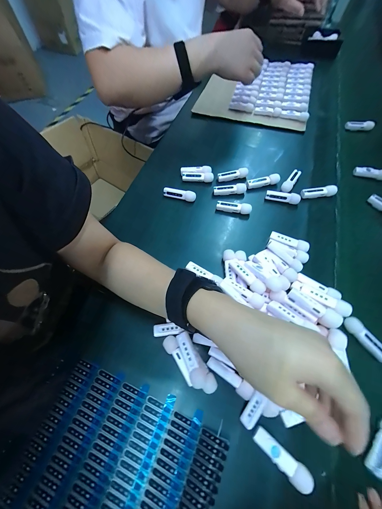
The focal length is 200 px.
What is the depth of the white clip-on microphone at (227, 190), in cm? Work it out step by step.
Edge pixels: (213, 191), (246, 188)
Real span across the view ~ 6.8 cm
Apparent span = sqrt((246 - 213)**2 + (191 - 188)**2) = 33 px
Depth = focal length * real span / apparent span = 200 * 6.8 / 33 = 41.2 cm
